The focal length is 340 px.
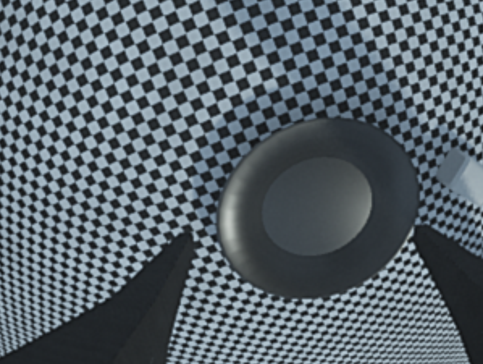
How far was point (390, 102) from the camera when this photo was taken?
0.22 meters

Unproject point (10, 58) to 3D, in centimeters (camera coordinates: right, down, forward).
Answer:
(-16.7, -8.1, 19.7)

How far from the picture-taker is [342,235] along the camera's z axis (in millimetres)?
261

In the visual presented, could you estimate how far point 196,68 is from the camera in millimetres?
207

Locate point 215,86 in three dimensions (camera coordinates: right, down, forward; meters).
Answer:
(-0.017, -0.060, 0.213)

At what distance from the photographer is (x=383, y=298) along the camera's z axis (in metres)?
0.30

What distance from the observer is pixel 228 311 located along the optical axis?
11.65 inches

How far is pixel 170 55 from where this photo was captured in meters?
0.20

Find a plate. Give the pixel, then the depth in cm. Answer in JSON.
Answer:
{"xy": [317, 207], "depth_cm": 24.9}

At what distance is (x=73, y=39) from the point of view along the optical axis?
0.639 ft

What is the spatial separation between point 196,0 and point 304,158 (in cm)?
12.5

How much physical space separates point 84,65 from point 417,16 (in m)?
0.23

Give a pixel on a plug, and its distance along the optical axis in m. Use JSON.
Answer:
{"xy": [466, 177], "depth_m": 0.219}

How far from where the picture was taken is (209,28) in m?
0.20
